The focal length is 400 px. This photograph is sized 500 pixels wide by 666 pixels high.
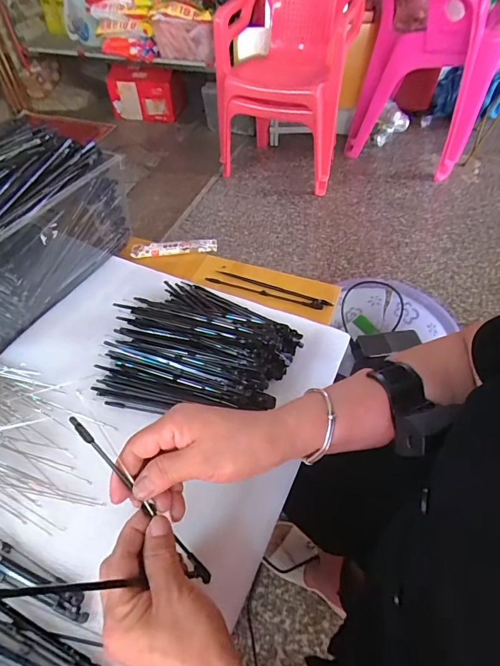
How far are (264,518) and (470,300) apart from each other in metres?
1.110

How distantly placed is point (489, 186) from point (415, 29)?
65.6cm

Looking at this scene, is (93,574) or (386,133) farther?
(386,133)

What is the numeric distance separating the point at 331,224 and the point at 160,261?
3.375 feet

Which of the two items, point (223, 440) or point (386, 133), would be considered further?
point (386, 133)

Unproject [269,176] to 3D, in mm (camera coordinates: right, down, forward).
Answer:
(85, -673, 1695)

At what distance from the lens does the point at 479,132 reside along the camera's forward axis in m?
1.774

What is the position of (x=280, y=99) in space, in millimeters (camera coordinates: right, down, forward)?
(107, -822, 1388)

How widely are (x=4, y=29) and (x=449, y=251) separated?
2487 millimetres

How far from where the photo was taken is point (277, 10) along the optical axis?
159.0 centimetres

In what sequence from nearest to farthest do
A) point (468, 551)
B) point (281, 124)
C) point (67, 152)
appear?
point (468, 551)
point (67, 152)
point (281, 124)

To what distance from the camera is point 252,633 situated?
71.1 cm

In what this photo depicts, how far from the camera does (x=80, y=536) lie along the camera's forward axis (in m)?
0.353

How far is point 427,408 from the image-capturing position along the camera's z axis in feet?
1.069

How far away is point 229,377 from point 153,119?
226.2cm

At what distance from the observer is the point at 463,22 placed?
140.6 cm

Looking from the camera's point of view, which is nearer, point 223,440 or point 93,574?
point 223,440

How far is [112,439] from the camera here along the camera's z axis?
0.413 m

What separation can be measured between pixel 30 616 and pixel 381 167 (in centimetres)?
189.7

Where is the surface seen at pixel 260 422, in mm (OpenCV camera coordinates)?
(8, 67, 296)

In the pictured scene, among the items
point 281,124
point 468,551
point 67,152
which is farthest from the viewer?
point 281,124

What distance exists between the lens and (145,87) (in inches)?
84.92

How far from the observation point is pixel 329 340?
1.602 ft
